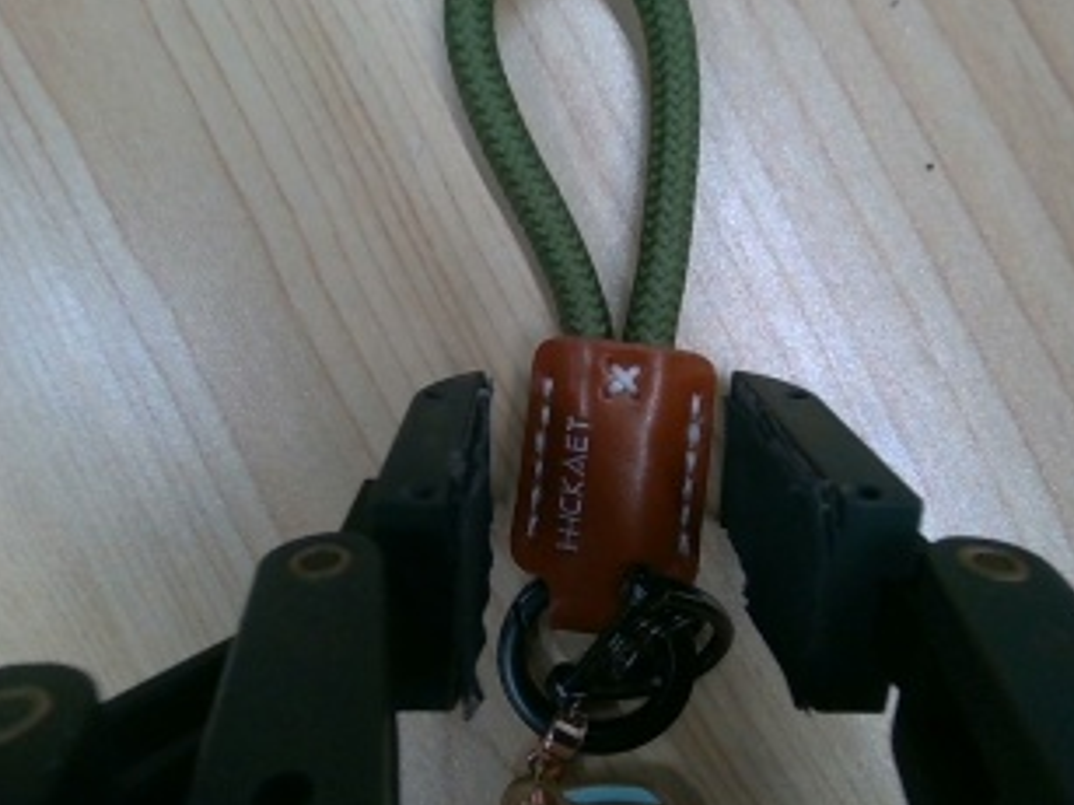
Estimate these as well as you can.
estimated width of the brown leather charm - 0.022 meters
